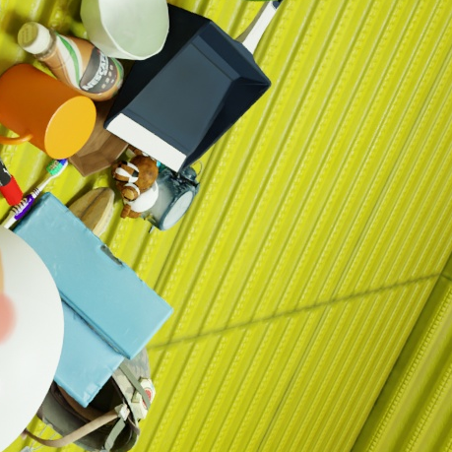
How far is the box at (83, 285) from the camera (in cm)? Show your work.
Edge pixels: (13, 226), (143, 350)
Actual span ≈ 23.1 cm
Apparent span = √((143 - 13)² + (350 - 226)²) = 180 px
Focal length ≈ 900 px
Distance = focal length × actual span / apparent span = 900 × 23.1 / 180 = 115.5 cm
